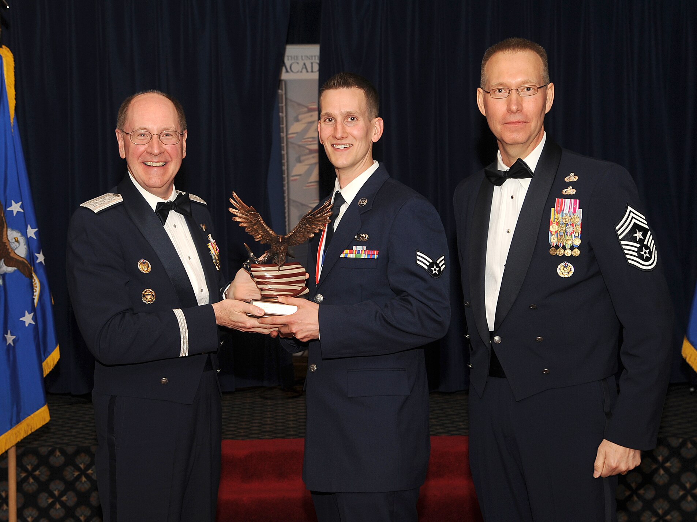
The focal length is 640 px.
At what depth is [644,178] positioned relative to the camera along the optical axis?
5.09 meters

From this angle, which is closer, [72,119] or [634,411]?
[634,411]

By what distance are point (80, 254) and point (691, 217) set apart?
4.80 meters

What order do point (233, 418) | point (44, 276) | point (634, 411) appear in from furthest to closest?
point (233, 418)
point (44, 276)
point (634, 411)

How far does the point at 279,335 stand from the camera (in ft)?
6.56

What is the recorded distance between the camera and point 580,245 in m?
1.80

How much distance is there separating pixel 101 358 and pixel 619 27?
4773 mm

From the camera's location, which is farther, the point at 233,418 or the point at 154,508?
the point at 233,418

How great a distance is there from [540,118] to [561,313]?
1.95 feet

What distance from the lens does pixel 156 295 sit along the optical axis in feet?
6.57

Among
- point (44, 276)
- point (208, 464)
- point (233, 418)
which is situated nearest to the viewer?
point (208, 464)

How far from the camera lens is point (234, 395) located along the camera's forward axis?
15.7 feet

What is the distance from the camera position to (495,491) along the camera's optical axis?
6.31 feet

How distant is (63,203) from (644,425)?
175 inches

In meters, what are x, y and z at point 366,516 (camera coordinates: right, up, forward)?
(0.05, -0.73, 1.82)

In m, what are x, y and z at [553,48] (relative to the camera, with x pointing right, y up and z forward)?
(1.61, 1.67, 5.01)

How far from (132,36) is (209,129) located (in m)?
0.89

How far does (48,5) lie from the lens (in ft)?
15.6

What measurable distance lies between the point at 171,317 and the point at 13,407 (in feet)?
4.96

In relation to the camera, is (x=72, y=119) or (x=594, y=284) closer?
(x=594, y=284)

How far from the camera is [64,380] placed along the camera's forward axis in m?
4.79

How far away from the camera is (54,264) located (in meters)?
4.82

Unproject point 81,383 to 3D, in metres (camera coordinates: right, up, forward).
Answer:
(-1.98, -0.91, 4.71)
